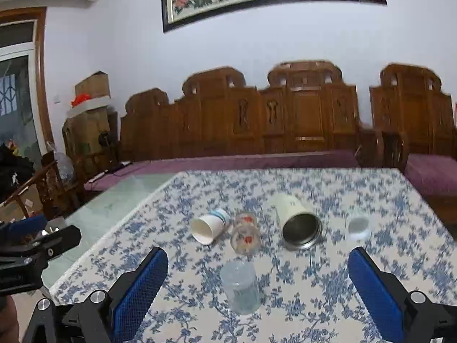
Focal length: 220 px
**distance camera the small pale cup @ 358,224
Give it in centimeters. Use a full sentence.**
Measured from the camera, the small pale cup @ 358,224 is 46 cm away.

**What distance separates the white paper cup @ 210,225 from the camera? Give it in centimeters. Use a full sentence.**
From where the picture was taken, the white paper cup @ 210,225 is about 50 cm away.

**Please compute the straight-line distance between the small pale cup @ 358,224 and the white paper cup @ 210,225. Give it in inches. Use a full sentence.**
In the real scene, the small pale cup @ 358,224 and the white paper cup @ 210,225 are separated by 13 in, point to point.

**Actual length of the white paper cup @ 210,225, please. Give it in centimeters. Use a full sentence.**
Physically, the white paper cup @ 210,225 is about 11 cm in length.

